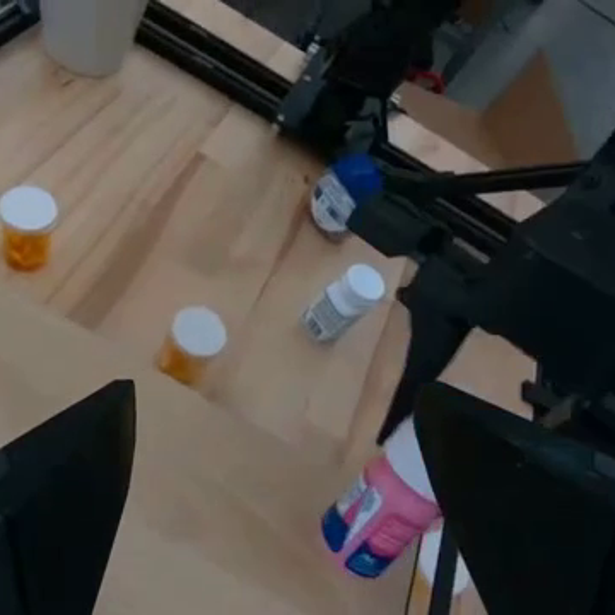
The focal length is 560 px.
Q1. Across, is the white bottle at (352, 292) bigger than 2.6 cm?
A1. Yes

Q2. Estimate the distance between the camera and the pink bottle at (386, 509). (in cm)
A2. About 24.8 cm

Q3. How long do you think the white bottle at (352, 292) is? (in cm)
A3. About 9.3 cm

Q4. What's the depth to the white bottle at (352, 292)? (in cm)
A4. About 50.5 cm

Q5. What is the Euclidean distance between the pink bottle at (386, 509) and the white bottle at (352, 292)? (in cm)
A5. About 28.1 cm

